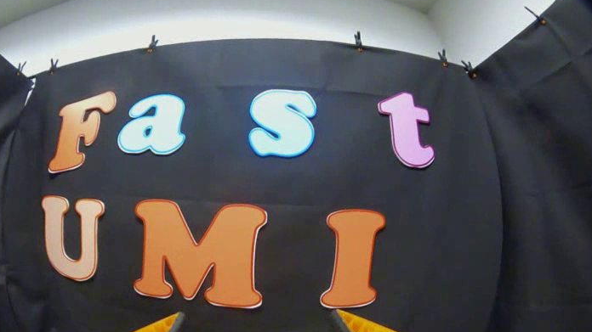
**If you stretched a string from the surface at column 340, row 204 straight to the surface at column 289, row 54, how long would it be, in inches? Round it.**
25 in

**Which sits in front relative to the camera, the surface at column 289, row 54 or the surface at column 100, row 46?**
the surface at column 289, row 54

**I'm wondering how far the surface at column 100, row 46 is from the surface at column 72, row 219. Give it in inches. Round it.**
52 in

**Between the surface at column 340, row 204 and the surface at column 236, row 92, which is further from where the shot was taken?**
the surface at column 236, row 92

